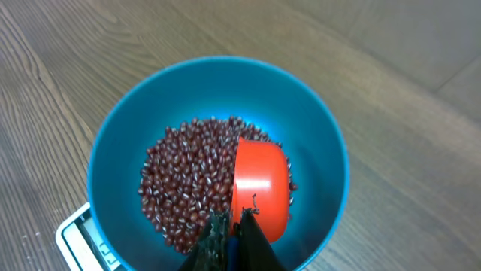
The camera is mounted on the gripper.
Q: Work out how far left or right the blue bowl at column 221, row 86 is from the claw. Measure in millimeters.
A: 16 mm left
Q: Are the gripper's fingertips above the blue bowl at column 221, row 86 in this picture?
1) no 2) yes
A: 1)
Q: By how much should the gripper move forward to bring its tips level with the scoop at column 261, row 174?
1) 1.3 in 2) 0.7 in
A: 1)
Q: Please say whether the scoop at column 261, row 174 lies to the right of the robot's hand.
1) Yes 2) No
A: 1)
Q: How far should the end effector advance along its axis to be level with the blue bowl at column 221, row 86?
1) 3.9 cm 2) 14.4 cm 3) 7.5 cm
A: 2)
